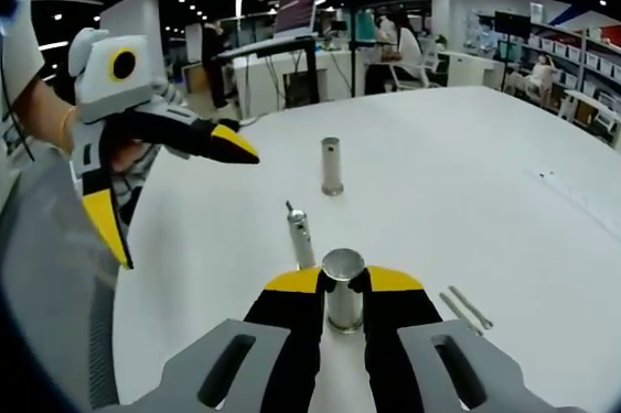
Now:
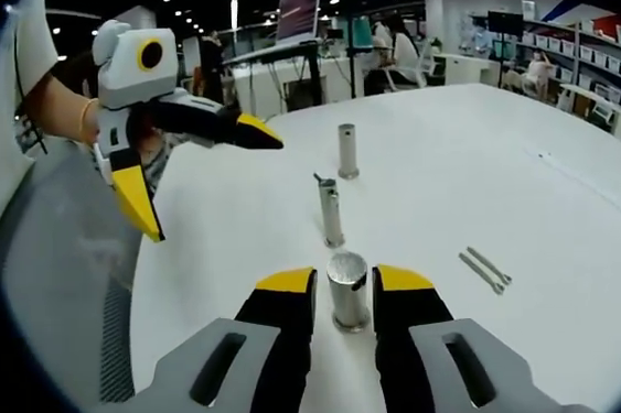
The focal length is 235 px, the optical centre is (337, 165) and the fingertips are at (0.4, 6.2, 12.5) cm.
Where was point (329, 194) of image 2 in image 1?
[298, 229]
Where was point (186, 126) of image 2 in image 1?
[163, 137]
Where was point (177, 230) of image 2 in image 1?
[159, 239]
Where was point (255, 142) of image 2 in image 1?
[230, 156]
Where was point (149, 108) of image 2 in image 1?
[125, 118]
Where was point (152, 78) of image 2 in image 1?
[127, 88]
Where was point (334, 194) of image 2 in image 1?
[304, 230]
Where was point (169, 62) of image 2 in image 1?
[143, 70]
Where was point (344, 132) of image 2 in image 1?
[327, 148]
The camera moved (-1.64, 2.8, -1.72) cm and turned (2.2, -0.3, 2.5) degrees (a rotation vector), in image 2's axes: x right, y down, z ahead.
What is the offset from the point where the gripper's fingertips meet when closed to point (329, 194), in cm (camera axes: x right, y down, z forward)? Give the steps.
Same point in image 1: (298, 229)
Lens distortion: small
Corrected for the turn = (298, 229) rotated by (-2.2, 0.3, -2.5) degrees = (302, 240)
Parallax in y = 240 - 194 = 46 px
Pixels from centre = 240 - 165 = 75 px
Depth = (focal length * move down - pixels from centre * move ahead) / parallax = (235 * 2.8 - 75 * (-1.72)) / 46 = (658 - (-129)) / 46 = 787 / 46 = 17.1 cm
Right of the camera = (x - centre x) * depth / focal length = (329 - 337) * 17.1 / 235 = -0.6 cm
Down from the camera = (y - centre y) * depth / focal length = (194 - 165) * 17.1 / 235 = 2.1 cm
Offset = (right, down, depth) - fingertips = (-0.6, 2.1, 17.1) - (0.4, 6.2, 12.5) = (-1.0, -4.1, 4.6) cm
Between the fingers? no
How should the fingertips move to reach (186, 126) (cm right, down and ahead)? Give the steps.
Same point in image 1: (163, 137)
Lens distortion: too large to triangulate
Depth by eye ≈ 17.9 cm
Right of the camera ≈ -13.7 cm
Down from the camera ≈ -3.5 cm
Offset = (right, down, depth) - fingertips = (-13.7, -3.5, 17.9) - (0.4, 6.2, 12.5) = (-14.1, -9.7, 5.4) cm
Between the fingers? no
